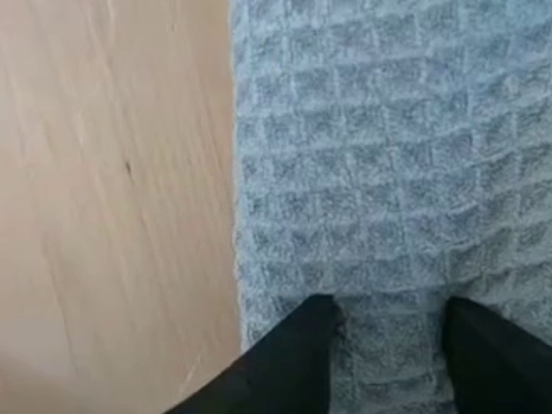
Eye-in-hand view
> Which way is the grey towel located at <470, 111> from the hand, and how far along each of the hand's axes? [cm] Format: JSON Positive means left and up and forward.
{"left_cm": -1.5, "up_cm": 4.4, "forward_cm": 0.7}
